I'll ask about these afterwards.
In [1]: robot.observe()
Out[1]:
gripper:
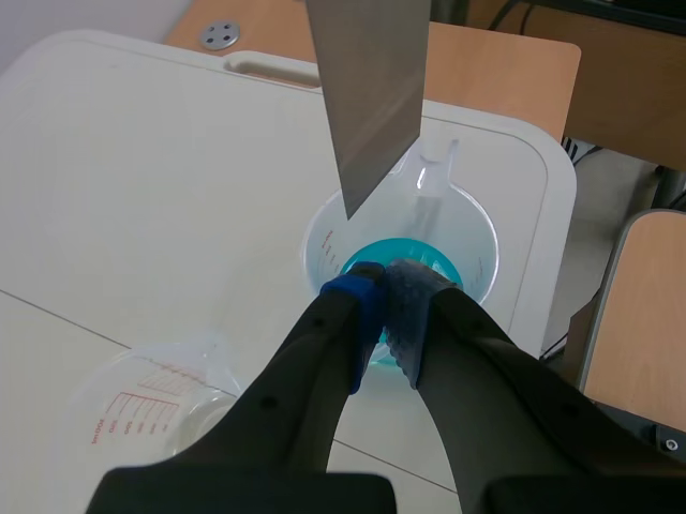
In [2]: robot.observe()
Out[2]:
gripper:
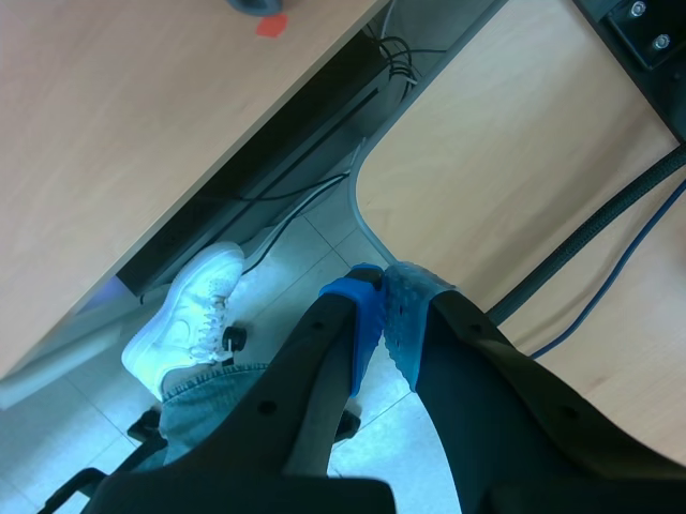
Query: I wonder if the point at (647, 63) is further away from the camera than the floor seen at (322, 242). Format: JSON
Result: {"answer": false}
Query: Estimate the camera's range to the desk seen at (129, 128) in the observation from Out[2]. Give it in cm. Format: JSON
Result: {"answer_cm": 40.1}
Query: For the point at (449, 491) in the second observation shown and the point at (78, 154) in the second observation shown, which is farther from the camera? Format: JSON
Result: {"answer": "point at (449, 491) in the second observation shown"}
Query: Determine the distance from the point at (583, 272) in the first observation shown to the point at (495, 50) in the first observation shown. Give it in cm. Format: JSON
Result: {"answer_cm": 80.4}
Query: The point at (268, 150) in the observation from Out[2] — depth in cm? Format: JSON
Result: {"answer_cm": 53.5}
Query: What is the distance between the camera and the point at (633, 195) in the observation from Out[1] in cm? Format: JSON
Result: {"answer_cm": 131.8}
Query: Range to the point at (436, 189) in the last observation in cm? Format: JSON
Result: {"answer_cm": 36.7}
